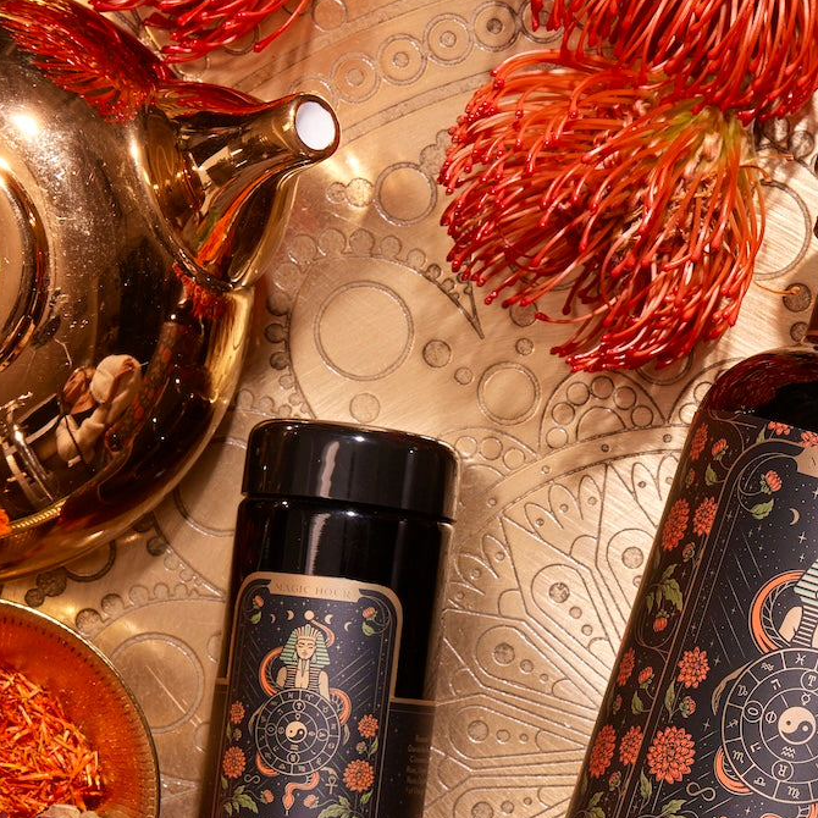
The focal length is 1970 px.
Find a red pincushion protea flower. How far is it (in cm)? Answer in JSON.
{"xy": [603, 206], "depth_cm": 44.8}
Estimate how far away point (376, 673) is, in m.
0.457
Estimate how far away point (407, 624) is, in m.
0.461
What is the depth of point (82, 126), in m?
0.452
